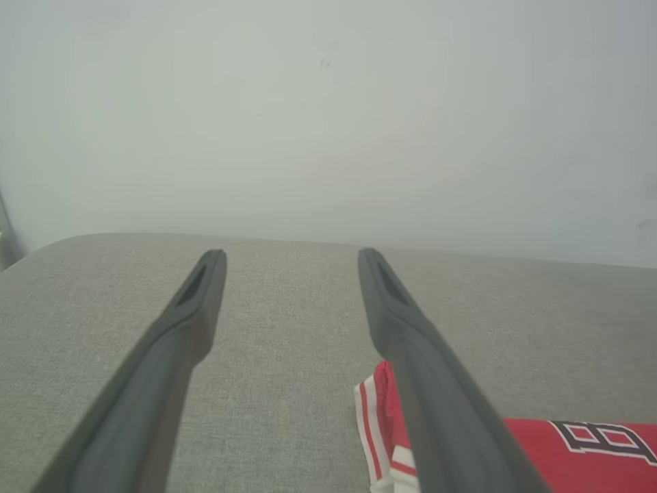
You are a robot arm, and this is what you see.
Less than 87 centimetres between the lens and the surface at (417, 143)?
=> yes
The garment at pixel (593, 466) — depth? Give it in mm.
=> 229 millimetres
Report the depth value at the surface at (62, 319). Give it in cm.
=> 30.1 centimetres
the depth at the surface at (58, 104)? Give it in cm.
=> 56.5 centimetres
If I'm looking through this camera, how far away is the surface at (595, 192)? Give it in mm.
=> 714 millimetres
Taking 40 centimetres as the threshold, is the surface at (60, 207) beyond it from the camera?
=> yes
